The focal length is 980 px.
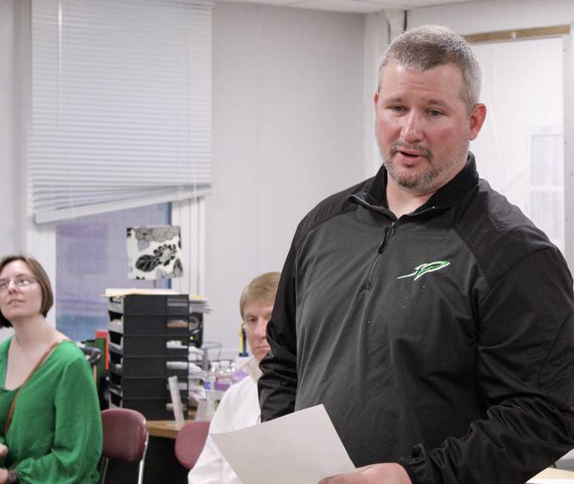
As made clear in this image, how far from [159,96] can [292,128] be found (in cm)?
83

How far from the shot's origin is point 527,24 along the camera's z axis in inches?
200

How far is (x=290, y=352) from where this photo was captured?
178cm

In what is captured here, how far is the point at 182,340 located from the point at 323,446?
2.83 metres

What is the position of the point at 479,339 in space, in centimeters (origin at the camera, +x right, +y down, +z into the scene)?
(28, 14, 145)

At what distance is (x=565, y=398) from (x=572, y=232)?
3.62 meters

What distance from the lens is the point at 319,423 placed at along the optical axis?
4.64ft

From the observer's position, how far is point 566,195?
4.90 m

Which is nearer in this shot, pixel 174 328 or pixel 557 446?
pixel 557 446

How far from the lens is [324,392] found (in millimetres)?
1578

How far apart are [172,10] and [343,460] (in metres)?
4.21

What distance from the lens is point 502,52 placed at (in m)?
5.18

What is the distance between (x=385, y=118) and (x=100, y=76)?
150 inches

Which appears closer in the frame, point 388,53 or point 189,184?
point 388,53

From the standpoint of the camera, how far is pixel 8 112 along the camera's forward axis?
4.98 m

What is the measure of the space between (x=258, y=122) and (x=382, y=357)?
4208 millimetres

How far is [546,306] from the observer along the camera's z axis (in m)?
1.41

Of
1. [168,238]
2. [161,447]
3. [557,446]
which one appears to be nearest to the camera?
[557,446]

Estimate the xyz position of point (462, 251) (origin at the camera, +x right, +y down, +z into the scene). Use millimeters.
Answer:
(264, 15, 1477)

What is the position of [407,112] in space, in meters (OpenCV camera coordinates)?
(0.19, -0.20, 1.52)

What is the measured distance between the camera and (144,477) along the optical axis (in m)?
3.91

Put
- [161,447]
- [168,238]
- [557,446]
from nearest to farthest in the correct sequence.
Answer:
[557,446]
[161,447]
[168,238]

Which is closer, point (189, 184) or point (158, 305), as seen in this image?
point (158, 305)
